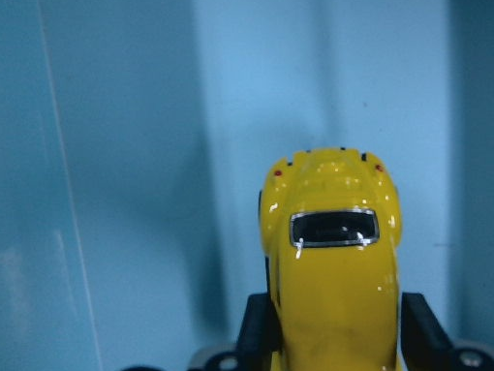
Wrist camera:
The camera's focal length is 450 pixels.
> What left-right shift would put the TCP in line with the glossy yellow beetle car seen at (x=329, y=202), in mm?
3 millimetres left to line up with the glossy yellow beetle car seen at (x=329, y=202).
